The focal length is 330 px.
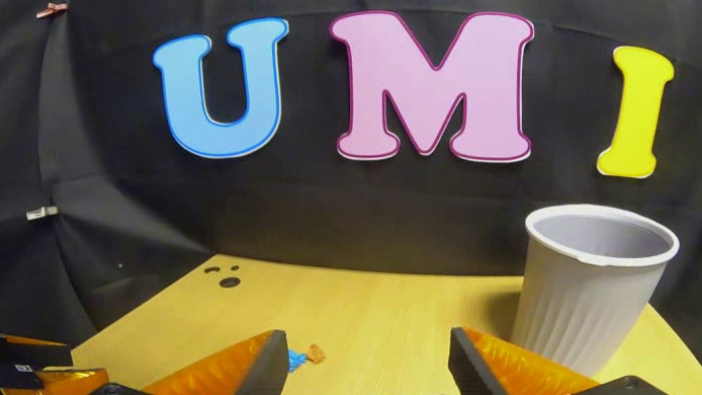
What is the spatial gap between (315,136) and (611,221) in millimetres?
542

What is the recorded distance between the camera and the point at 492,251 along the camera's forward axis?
62.8cm

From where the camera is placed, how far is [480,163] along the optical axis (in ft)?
1.795

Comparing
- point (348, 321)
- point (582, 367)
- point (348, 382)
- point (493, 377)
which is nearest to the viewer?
point (493, 377)

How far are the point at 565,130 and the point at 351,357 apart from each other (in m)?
0.573

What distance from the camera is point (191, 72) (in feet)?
1.921

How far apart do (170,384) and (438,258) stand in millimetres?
640

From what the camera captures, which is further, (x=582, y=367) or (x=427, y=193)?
(x=427, y=193)

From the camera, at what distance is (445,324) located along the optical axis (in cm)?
54.3

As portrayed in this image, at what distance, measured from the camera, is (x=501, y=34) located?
16.88 inches

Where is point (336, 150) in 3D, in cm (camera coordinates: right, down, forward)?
(-2.8, -10.1, 60.9)

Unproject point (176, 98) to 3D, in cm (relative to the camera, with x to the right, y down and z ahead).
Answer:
(-39.3, -24.8, 61.9)

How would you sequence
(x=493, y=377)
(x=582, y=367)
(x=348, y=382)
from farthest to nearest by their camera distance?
(x=348, y=382), (x=582, y=367), (x=493, y=377)

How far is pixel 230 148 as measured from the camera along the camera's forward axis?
2.140 ft

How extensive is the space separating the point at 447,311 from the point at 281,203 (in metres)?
0.431

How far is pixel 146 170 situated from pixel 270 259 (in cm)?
42.7

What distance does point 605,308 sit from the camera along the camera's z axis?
0.260 m

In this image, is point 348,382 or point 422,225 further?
point 422,225

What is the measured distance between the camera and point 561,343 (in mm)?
307

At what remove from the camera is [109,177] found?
70.6 centimetres

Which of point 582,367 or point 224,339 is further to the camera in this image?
point 224,339

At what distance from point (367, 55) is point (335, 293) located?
1.803 feet

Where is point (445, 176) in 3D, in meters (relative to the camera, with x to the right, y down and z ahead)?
(0.174, -0.043, 0.578)
